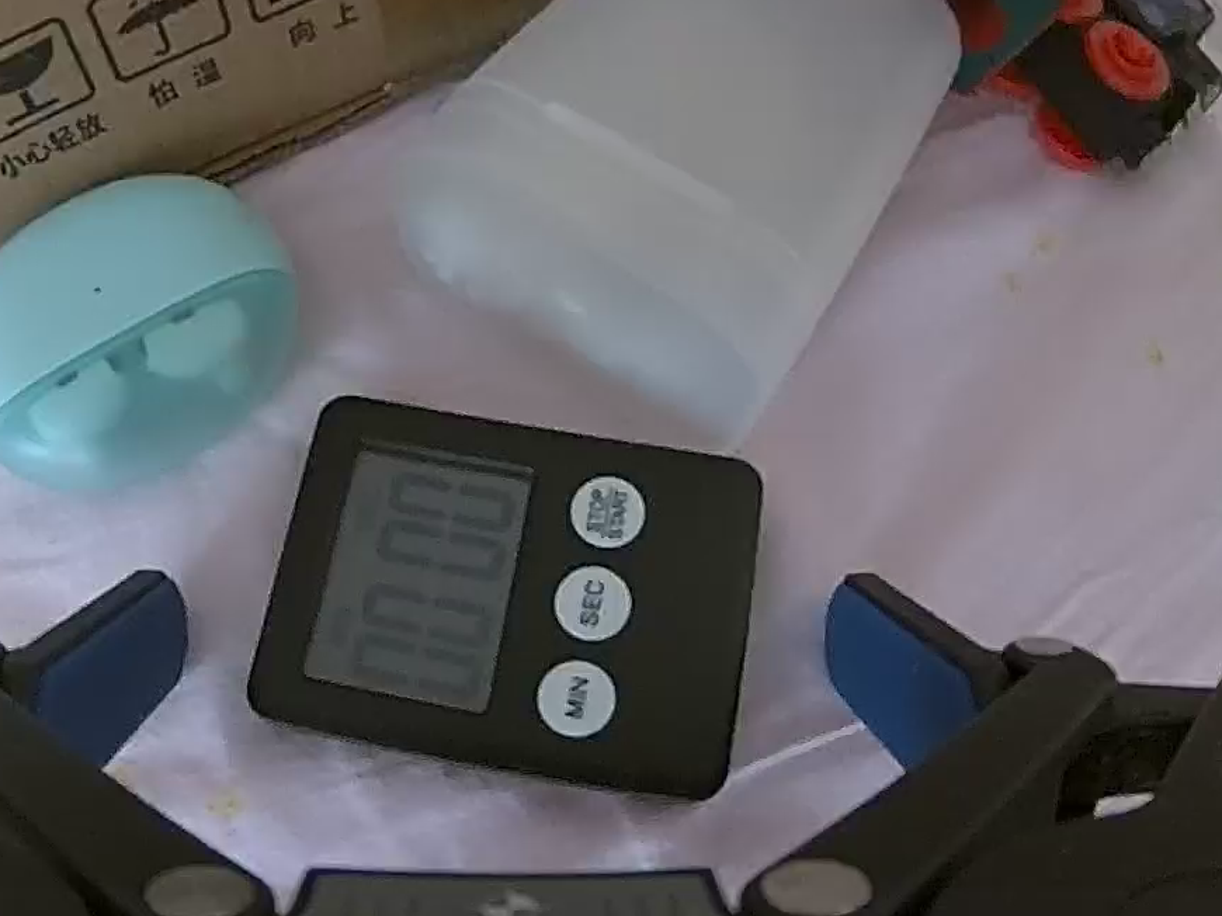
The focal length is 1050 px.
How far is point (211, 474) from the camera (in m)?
0.16
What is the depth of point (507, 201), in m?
0.14
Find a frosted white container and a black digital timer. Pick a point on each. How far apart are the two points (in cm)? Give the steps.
Frosted white container: pixel (672, 163), depth: about 14.2 cm
Black digital timer: pixel (500, 594), depth: about 14.3 cm
Difference in the image plane: about 6.4 cm
Depth difference = 14.3 - 14.2 = 0.1 cm
Straight-line distance = sqrt(difference in the image plane^2 + depth difference^2) = sqrt(6.4^2 + 0.1^2) = 6.4 cm
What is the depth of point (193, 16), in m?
0.15
